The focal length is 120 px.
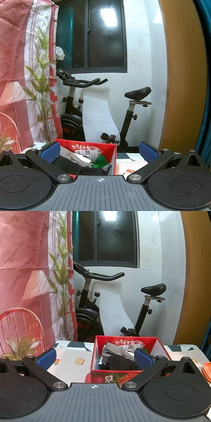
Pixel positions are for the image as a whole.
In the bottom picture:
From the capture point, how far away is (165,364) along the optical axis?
3.20 inches

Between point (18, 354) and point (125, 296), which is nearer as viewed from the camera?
point (18, 354)

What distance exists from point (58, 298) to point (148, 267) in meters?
1.036

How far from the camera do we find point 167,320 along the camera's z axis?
109.8 centimetres

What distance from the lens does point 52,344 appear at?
67.4 cm

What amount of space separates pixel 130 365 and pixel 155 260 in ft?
3.967

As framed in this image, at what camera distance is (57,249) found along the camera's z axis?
618 mm

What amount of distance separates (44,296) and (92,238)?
1.166 m

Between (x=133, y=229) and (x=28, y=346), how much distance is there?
5.203 ft

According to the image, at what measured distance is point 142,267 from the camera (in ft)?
4.083

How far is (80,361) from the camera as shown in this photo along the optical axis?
0.567m

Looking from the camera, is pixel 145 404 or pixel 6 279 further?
pixel 6 279

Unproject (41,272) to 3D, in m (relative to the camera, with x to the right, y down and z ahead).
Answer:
(-0.300, -0.213, 0.496)

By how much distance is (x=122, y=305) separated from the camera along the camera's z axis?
130.8 cm

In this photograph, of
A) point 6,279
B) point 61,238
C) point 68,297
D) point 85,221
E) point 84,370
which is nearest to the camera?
point 6,279

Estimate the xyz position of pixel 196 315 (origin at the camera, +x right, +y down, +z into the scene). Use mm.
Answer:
(720, -14, 766)

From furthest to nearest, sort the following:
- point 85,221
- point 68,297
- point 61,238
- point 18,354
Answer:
1. point 85,221
2. point 68,297
3. point 61,238
4. point 18,354

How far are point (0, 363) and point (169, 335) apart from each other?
1.187 metres

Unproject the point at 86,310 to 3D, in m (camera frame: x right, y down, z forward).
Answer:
(-0.174, -0.058, 1.136)

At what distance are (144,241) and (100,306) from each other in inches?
35.33

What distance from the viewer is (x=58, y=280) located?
2.291 feet

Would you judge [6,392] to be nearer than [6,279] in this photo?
Yes

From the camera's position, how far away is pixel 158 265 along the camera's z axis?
121.1 centimetres
